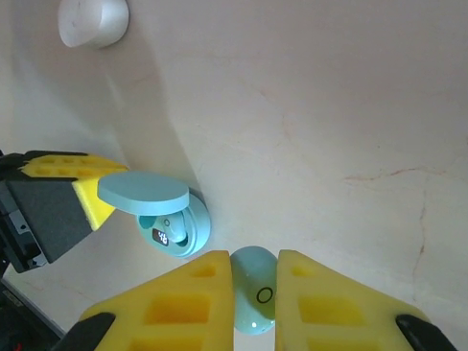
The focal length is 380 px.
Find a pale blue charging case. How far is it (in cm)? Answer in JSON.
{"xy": [147, 195], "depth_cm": 20.1}
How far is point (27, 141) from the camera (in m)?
0.381
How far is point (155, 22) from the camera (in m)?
0.249
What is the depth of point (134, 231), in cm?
28.4
